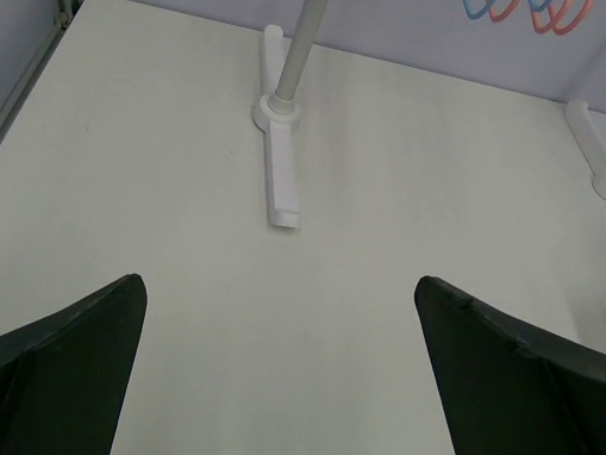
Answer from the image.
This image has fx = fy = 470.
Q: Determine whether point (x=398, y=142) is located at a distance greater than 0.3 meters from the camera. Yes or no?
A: yes
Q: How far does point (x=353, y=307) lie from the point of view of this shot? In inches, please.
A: 19.2 inches
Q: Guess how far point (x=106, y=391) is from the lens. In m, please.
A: 0.115 meters
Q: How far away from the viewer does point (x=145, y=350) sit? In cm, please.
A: 40.9 centimeters
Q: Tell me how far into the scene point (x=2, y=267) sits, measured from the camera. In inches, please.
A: 16.5 inches
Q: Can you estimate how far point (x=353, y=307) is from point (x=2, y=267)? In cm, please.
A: 34.0 centimeters
